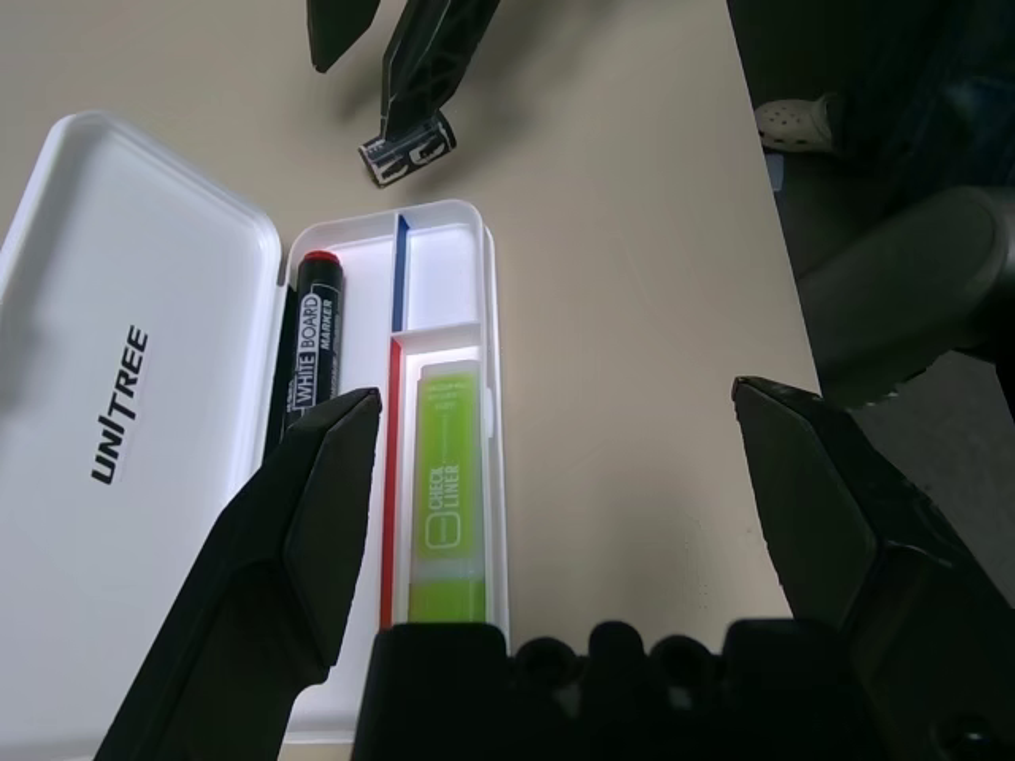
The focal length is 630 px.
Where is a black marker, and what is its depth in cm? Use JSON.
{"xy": [319, 281], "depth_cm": 25.2}
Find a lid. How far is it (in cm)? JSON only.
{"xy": [143, 292], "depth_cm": 21.2}
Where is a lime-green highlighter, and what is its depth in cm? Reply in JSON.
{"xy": [449, 563], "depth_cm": 20.2}
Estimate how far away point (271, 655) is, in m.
0.082
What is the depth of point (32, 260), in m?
0.181
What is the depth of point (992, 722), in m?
0.061
